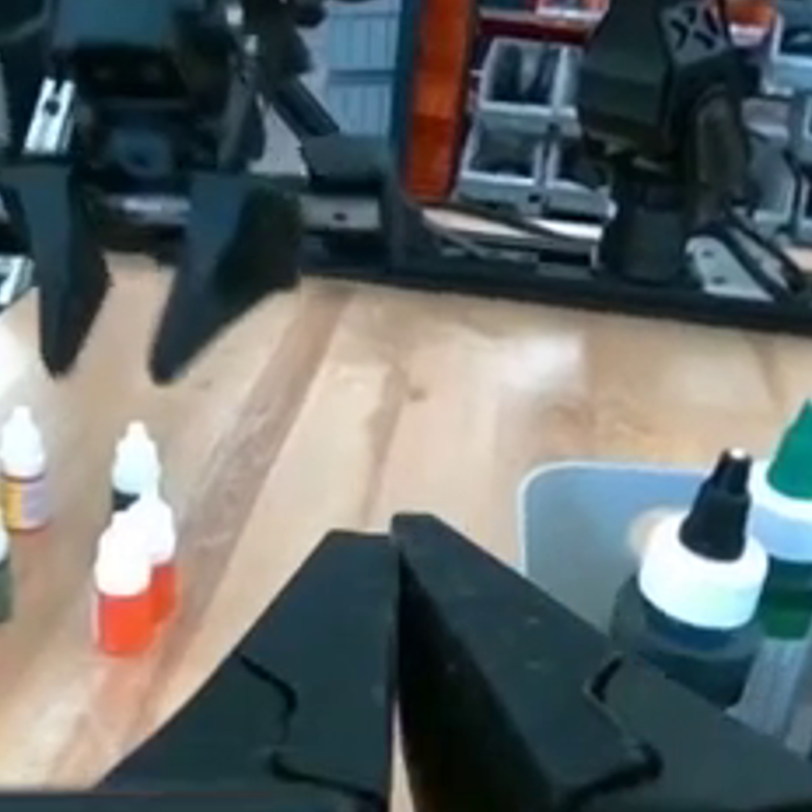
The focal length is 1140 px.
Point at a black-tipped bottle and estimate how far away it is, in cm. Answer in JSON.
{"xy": [680, 621], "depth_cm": 26.6}
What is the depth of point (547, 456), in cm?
51.0
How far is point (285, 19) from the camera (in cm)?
48.7
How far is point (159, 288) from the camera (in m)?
0.68
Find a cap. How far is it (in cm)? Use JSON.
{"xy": [712, 533], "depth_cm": 26.1}
